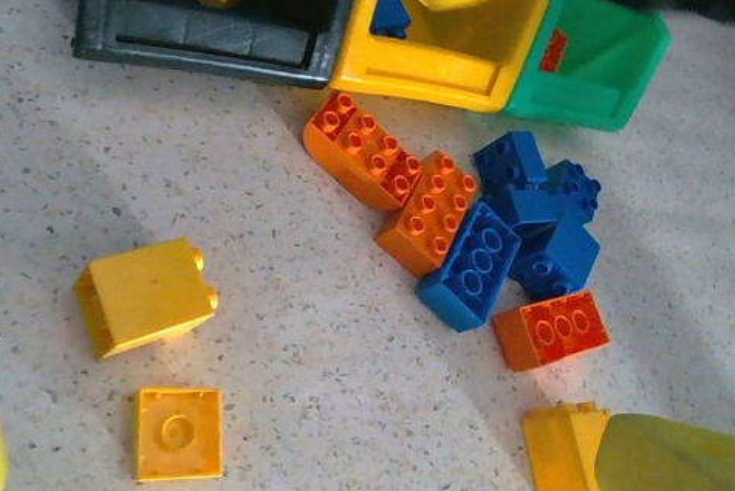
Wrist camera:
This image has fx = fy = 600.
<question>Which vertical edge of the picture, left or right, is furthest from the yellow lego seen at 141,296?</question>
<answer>right</answer>
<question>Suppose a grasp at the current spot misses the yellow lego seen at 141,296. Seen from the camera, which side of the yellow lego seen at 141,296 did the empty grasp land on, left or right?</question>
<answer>right</answer>
